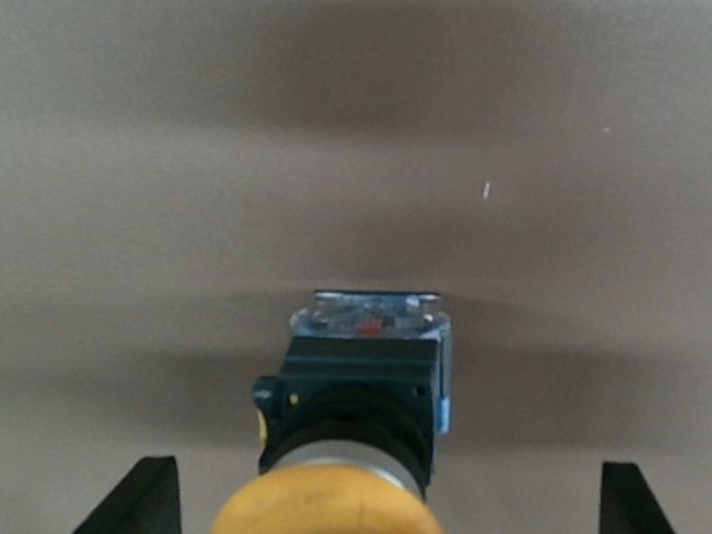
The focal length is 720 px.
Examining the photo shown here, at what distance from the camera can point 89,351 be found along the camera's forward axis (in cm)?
19.7

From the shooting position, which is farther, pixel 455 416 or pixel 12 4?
pixel 455 416

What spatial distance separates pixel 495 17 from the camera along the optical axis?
15.3 centimetres

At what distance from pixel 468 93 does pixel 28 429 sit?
0.488 ft

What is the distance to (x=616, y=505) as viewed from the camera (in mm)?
130

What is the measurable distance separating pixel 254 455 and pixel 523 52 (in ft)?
0.417

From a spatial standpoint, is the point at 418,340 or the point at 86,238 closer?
the point at 418,340

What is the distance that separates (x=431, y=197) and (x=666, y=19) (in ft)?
0.219

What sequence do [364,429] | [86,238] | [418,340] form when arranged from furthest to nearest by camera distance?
[86,238] → [418,340] → [364,429]

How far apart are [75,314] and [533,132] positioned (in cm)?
12.4

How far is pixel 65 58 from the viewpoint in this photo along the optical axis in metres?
0.170

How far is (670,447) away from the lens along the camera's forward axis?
0.187 meters

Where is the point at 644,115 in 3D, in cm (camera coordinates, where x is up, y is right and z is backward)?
(3.5, 6.6, -15.7)

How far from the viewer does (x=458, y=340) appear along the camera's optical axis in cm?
18.3

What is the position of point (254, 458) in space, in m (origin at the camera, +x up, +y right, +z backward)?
(-0.052, -0.027, -0.203)

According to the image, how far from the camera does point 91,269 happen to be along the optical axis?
18.8cm

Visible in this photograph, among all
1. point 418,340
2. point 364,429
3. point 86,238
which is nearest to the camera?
point 364,429

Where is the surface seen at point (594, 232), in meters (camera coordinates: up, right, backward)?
(0.008, 0.058, -0.168)

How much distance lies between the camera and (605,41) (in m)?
0.152

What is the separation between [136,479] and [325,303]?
0.059m

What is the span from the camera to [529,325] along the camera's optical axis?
179mm

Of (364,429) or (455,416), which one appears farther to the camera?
(455,416)

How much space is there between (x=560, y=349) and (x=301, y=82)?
0.092m
